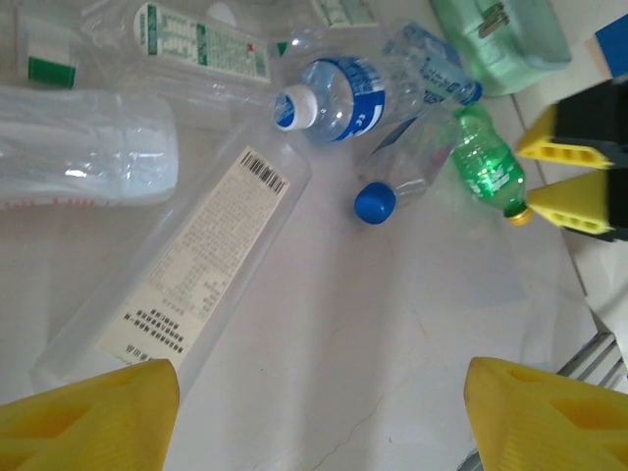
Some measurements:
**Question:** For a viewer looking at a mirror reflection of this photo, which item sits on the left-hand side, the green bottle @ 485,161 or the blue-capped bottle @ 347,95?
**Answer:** The green bottle

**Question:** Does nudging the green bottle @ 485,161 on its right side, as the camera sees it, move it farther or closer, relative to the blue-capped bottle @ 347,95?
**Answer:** Closer

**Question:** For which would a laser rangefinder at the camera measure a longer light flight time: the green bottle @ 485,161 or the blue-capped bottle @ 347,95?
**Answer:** The green bottle

